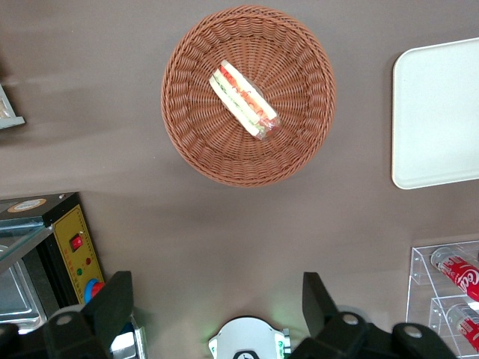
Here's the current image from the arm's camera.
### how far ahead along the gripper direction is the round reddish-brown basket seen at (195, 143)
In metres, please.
around 0.391 m

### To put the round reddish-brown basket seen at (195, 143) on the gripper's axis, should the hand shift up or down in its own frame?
up

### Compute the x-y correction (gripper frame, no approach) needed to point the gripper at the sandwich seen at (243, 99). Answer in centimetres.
right: 1.7 cm, up: 13.1 cm

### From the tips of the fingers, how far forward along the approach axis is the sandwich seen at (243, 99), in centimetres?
around 30.1 cm

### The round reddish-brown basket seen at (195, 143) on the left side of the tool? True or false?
true

